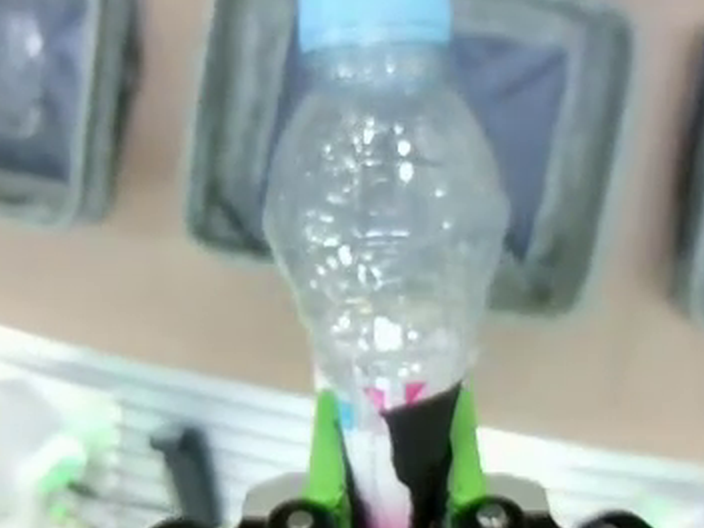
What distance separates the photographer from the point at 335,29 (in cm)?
13.5

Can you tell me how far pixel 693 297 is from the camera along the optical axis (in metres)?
0.45

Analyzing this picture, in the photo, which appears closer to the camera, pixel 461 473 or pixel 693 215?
pixel 461 473

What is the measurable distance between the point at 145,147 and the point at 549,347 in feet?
1.17

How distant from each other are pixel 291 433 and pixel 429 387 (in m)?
0.67

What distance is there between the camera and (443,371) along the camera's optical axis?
0.416ft

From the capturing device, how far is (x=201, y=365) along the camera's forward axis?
604 mm

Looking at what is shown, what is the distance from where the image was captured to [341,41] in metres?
0.14

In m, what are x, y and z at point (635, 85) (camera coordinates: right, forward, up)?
(0.179, 0.434, 0.112)

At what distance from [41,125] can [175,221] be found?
144 millimetres

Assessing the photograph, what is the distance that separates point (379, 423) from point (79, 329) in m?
0.55

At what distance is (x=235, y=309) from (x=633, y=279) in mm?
316

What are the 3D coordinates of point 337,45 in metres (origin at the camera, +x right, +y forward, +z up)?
(-0.003, 0.136, 0.042)

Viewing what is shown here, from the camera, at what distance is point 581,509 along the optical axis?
744 mm

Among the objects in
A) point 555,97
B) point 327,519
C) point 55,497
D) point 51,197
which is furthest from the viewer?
point 55,497

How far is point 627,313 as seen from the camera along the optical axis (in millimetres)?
548

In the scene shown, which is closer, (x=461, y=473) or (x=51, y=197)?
(x=461, y=473)

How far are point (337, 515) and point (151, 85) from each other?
1.653ft

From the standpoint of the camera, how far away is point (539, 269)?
53.8 centimetres

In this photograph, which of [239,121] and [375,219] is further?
[239,121]

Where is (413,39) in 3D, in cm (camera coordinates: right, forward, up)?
(1.2, 13.3, 4.2)

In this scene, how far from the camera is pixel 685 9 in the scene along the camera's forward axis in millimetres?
493

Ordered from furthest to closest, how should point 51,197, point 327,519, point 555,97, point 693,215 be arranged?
point 51,197 → point 555,97 → point 693,215 → point 327,519
